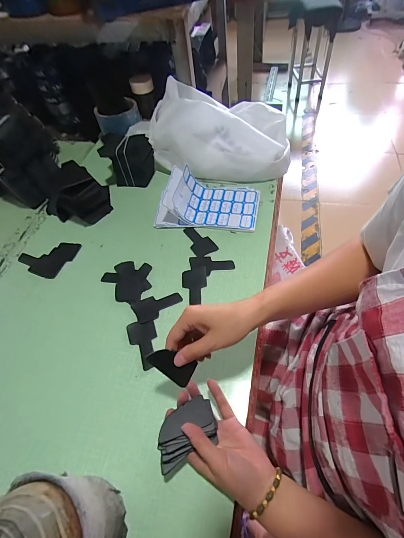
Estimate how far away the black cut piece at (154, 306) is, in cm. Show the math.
Opposite edges: (135, 314), (181, 297)
Real size ~ 8.7 cm
Size in the image = sqrt((181 - 135)**2 + (314 - 297)**2) = 49 px
Focal length ~ 290 px
Distance = focal length * real size / size in the image = 290 * 8.7 / 49 = 51.5 cm
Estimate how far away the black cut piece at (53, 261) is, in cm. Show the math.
Opposite edges: (19, 261), (81, 245)
Real size ~ 12.9 cm
Size in the image = sqrt((81 - 19)**2 + (261 - 245)**2) = 64 px
Distance = focal length * real size / size in the image = 290 * 12.9 / 64 = 58.5 cm
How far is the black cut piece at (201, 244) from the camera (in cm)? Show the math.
Opposite edges: (189, 227), (202, 257)
Real size ~ 6.6 cm
Size in the image = sqrt((202 - 189)**2 + (257 - 227)**2) = 33 px
Distance = focal length * real size / size in the image = 290 * 6.6 / 33 = 58.0 cm
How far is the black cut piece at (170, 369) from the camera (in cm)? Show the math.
Opposite edges: (147, 355), (191, 378)
Real size ~ 6.3 cm
Size in the image = sqrt((191 - 147)**2 + (378 - 355)**2) = 50 px
Distance = focal length * real size / size in the image = 290 * 6.3 / 50 = 36.5 cm
